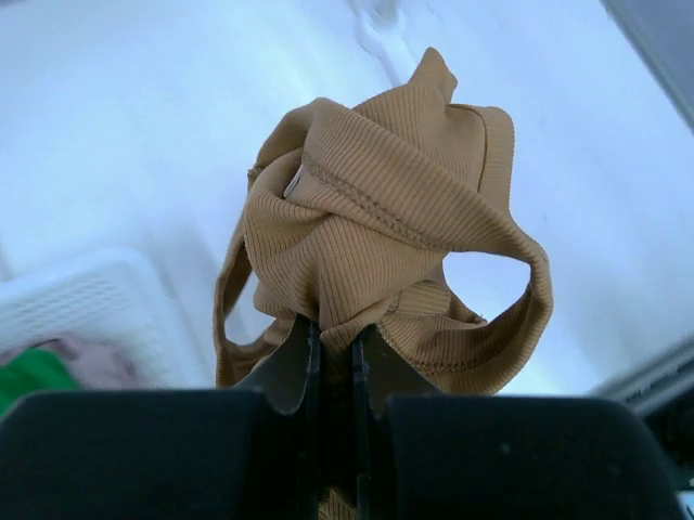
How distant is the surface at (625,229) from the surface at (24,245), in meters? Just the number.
0.682
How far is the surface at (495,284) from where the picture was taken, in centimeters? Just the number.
47.4
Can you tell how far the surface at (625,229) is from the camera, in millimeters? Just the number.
503
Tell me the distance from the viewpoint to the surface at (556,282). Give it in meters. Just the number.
0.481
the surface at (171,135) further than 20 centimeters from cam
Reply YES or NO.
YES
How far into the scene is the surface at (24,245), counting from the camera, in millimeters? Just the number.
447
